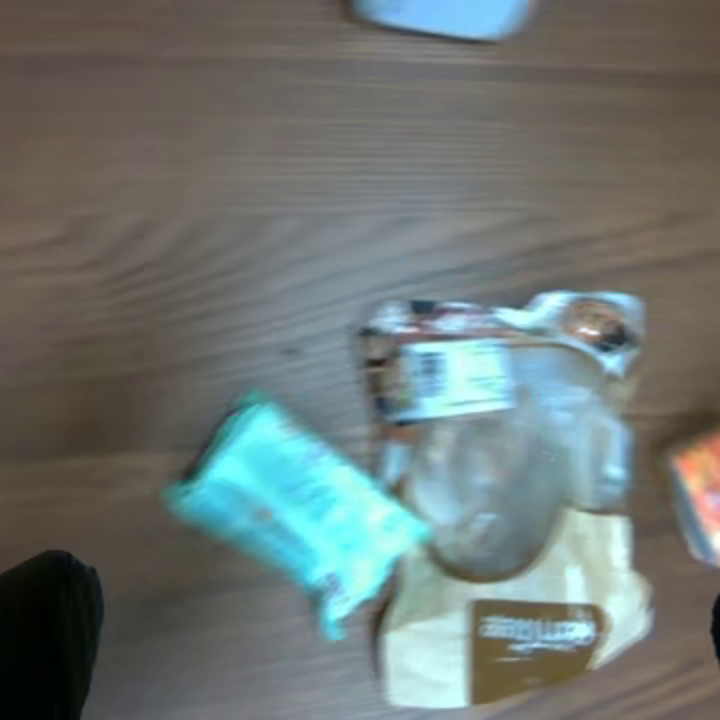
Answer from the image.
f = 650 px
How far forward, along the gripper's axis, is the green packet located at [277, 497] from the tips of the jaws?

19.1 cm.

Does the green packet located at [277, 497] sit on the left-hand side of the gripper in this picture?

Yep.

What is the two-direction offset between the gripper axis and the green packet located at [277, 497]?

Left by 6.2 cm / down by 13.2 cm.

